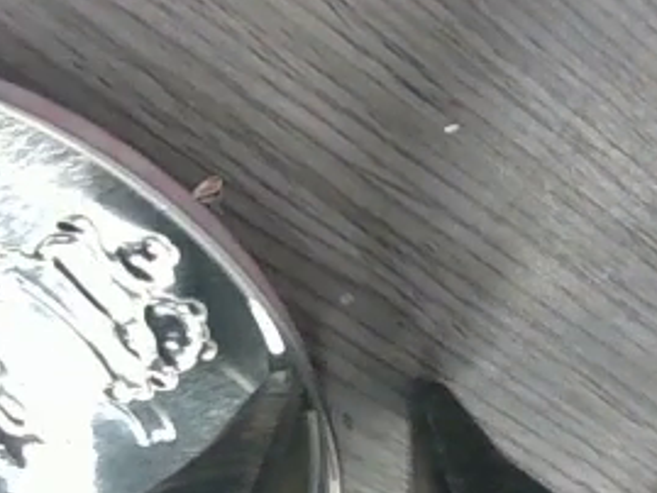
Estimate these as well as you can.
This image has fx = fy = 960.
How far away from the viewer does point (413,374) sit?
Roughly 5.8 in.

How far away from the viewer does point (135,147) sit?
Roughly 5.2 in.

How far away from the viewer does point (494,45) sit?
Roughly 4.9 in.

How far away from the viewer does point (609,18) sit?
Roughly 4.8 in.

